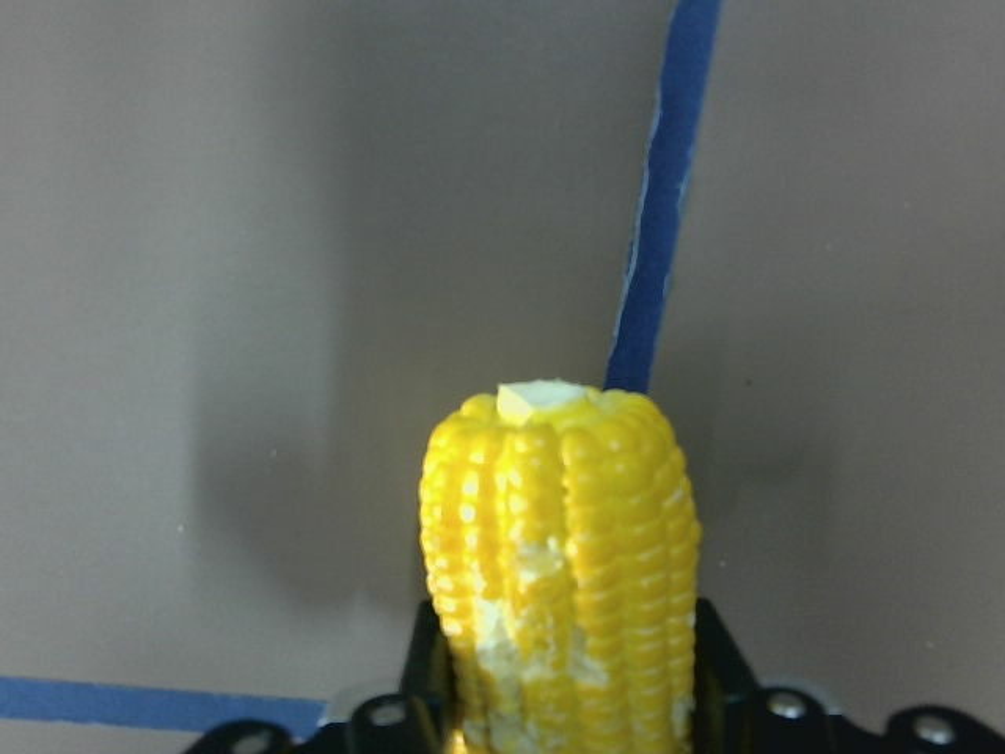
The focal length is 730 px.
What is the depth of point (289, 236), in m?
0.149
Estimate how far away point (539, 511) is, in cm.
11.9
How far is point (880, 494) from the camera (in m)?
0.174
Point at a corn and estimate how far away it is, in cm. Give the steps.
Position in the image: (562, 530)
Edge pixels: (426, 567), (696, 567)
Apparent span = 696 − 426 = 270 px
Real span ≈ 4.8 cm
Depth = focal length × real span ÷ apparent span = 730 × 4.8 ÷ 270 = 13.0 cm
